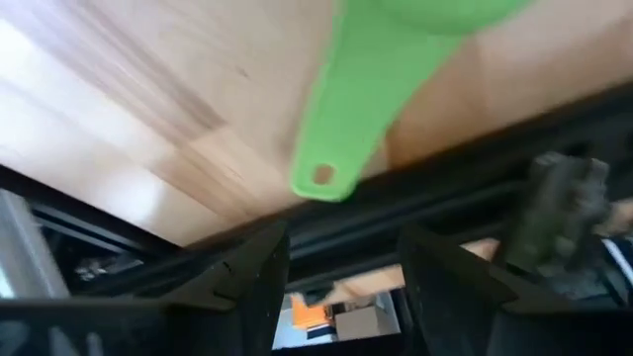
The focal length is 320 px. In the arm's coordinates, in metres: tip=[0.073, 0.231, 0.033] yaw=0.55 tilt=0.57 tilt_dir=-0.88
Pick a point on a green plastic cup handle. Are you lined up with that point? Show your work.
Green plastic cup handle: pixel (371, 100)
Where the gripper would land: (333, 154)
Error right in the image ~ 0.013 m
Error up in the image ~ 0.024 m
Image right, in the arm's axes = (cos(yaw), sin(yaw)) = (cos(0.55), sin(0.55)) = (0.853, 0.523)
Image up, in the arm's axes = (-sin(yaw), cos(yaw)) = (-0.523, 0.853)
Move = error right * image right + error up * image up = 0.013 * (0.853, 0.523) + 0.024 * (-0.523, 0.853) = (-0.001, 0.027) m
Target = tip + move = (0.073, 0.231) + (-0.001, 0.027) = (0.072, 0.258) m
Distance to move = sqrt((-0.001)**2 + 0.027**2) = 0.027 m
Lined up (within 0.02 m)? 0.027 >= 0.02, so no
